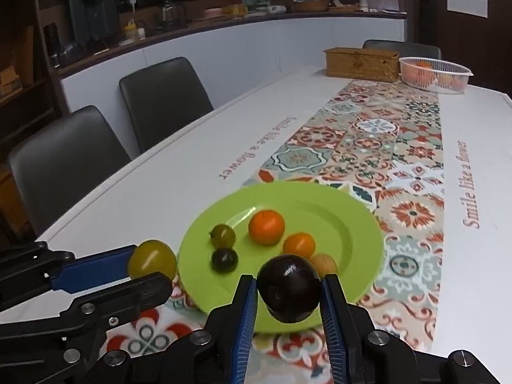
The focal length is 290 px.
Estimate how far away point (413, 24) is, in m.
1.649
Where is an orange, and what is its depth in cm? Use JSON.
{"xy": [266, 225], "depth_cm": 30.5}
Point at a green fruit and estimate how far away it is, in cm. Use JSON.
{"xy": [222, 236], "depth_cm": 30.8}
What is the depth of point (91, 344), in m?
0.080
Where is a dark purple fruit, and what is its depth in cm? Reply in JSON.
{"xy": [288, 282], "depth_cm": 11.2}
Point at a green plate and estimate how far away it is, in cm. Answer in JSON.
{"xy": [343, 227], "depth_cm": 32.3}
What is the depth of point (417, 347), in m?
0.209
